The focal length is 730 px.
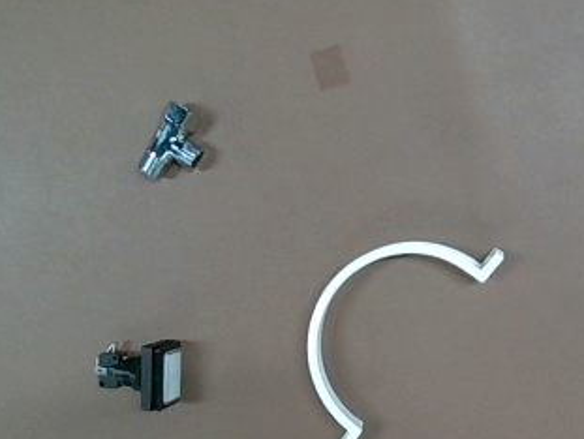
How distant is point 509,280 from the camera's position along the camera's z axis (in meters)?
0.55

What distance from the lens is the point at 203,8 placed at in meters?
0.59

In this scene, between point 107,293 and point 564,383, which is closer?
point 564,383

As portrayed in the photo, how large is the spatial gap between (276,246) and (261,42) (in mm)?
157

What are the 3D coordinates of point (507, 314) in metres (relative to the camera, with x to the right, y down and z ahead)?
(0.169, 0.074, 0.550)

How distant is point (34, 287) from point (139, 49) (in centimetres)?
20.5

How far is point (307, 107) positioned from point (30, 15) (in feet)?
0.73

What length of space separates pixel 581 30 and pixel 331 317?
0.29 meters

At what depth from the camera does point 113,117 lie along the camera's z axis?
23.73 inches

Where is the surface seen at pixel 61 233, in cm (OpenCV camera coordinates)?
(-17.8, 1.3, 61.2)

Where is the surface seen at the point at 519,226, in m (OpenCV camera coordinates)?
(0.176, 0.004, 0.548)

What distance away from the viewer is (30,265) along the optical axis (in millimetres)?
616

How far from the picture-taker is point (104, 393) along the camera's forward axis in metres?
0.61

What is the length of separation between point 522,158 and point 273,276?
0.22m

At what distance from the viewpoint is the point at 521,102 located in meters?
0.55

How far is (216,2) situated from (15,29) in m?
0.16

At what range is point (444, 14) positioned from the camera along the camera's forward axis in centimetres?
55.8

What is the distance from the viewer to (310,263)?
577 millimetres

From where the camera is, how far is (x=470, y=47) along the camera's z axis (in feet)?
1.82

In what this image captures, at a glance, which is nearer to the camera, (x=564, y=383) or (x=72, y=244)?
(x=564, y=383)

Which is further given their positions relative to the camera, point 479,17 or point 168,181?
point 168,181
